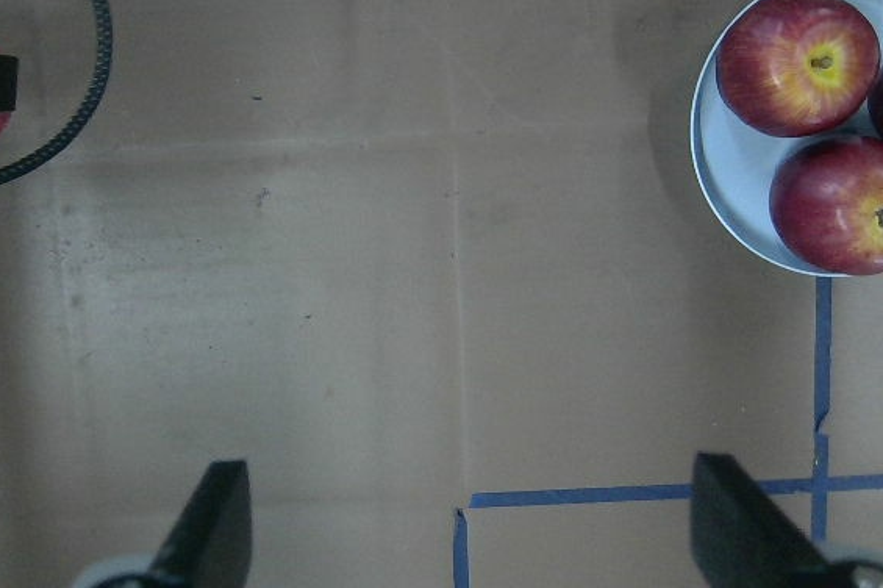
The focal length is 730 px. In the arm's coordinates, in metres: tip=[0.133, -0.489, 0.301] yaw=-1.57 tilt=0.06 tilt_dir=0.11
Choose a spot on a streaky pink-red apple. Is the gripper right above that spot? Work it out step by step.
Streaky pink-red apple: pixel (796, 63)
Going straight down, the gripper lands at: (439, 285)
Error right in the picture ≈ 0.184 m
Error up in the picture ≈ 0.122 m
Picture right, in the arm's axes = (cos(yaw), sin(yaw)) = (cos(-1.57), sin(-1.57)) = (0.001, -1.000)
Picture up, in the arm's axes = (-sin(yaw), cos(yaw)) = (1.000, 0.001)
Move = error right × picture right + error up × picture up = 0.184 × (0.001, -1.000) + 0.122 × (1.000, 0.001) = (0.122, -0.184) m
Target = tip + move = (0.133, -0.489) + (0.122, -0.184) = (0.255, -0.673) m
Length of the move = √(0.122² + (-0.184)²) = 0.221 m
Lined up (within 0.02 m)? 0.221 ≥ 0.02, so no
